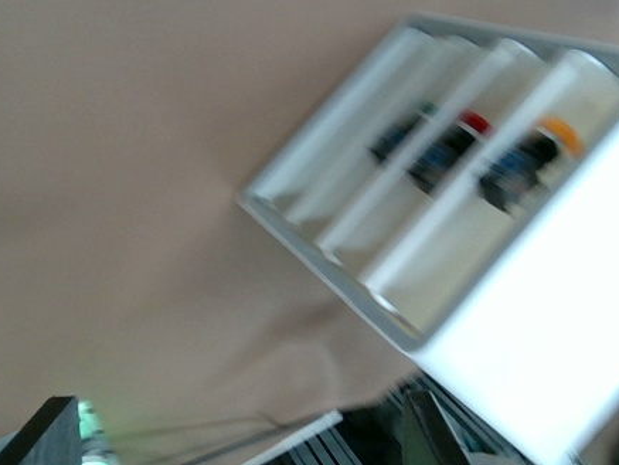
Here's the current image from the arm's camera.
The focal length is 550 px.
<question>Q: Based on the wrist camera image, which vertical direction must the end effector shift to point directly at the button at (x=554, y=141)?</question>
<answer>Move the hand up.</answer>
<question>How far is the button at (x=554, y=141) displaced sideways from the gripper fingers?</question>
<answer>It comes to 8.7 inches right.</answer>
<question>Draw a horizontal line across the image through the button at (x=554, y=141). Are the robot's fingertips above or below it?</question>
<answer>In the image, the robot's fingertips are below the button at (x=554, y=141).</answer>
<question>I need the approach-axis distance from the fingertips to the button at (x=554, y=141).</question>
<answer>Still 10.4 inches.</answer>
